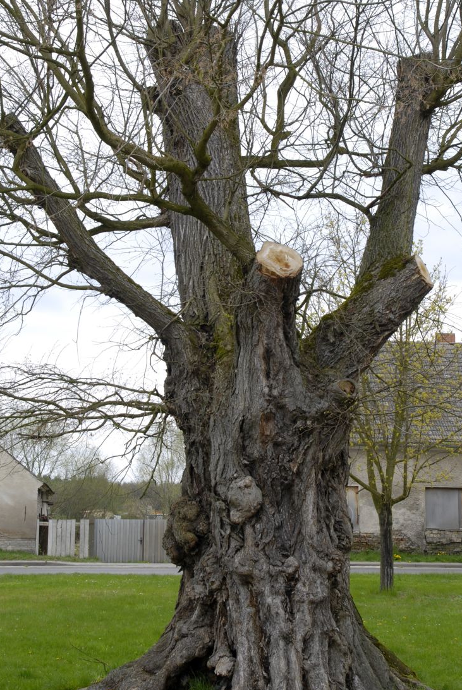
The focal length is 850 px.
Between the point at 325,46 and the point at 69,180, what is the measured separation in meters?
2.54

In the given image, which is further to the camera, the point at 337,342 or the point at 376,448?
the point at 376,448

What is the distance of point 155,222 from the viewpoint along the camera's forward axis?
28.1ft

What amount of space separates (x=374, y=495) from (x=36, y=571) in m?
10.8

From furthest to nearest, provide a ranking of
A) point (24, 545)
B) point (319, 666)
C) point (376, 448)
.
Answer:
1. point (24, 545)
2. point (376, 448)
3. point (319, 666)

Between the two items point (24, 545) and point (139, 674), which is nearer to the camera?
point (139, 674)

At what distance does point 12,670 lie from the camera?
9280 mm

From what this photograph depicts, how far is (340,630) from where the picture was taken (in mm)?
7186

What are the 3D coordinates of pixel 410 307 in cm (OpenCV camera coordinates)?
(156, -33, 731)

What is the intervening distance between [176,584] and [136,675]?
35.7 ft

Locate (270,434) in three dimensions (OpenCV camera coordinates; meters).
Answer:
(0.33, 0.74, 7.09)

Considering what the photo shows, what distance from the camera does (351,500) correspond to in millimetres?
26233

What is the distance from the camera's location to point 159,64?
23.1ft

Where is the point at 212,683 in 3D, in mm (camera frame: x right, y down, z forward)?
(-156, 2855, 7296)

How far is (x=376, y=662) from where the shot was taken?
7521 mm

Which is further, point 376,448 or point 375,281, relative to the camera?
point 376,448

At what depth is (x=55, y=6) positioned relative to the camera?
6211 millimetres

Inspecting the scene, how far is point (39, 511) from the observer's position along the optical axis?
31.9 m

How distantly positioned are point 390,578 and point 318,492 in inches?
388

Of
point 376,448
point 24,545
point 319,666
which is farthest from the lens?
point 24,545

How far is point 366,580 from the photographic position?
18.5 meters

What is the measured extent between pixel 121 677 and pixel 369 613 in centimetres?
665

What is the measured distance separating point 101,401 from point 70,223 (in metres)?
1.64
